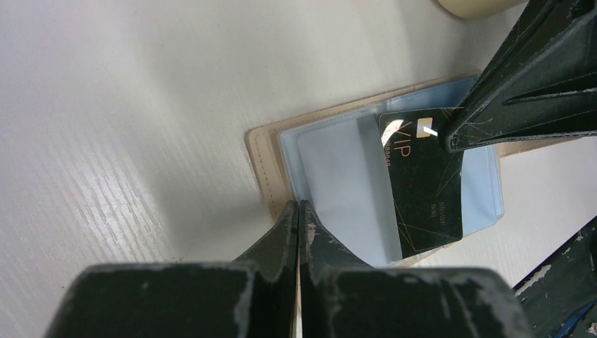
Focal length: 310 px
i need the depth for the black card Around 17.3 cm
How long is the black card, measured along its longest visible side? Around 8.2 cm
